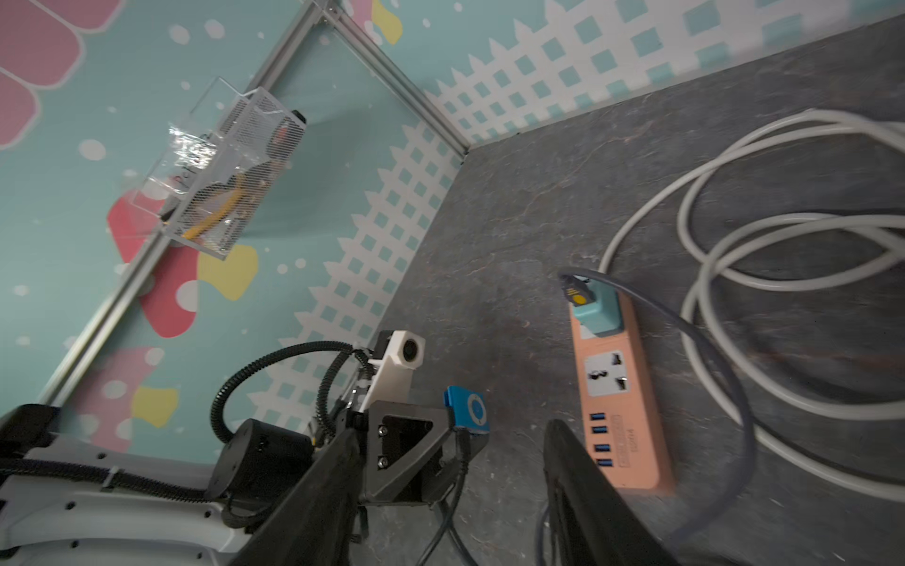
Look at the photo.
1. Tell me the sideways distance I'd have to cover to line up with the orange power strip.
Right: 13.6 cm.
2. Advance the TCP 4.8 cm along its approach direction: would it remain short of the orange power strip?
Yes.
